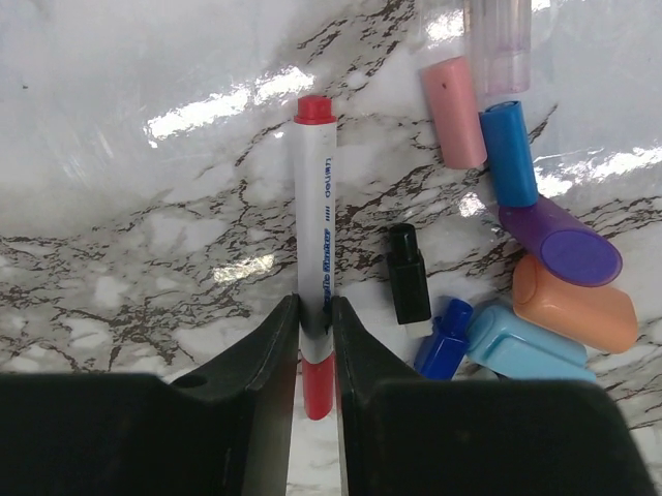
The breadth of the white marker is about 0.5 inches.
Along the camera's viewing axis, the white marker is 4.4 inches out.
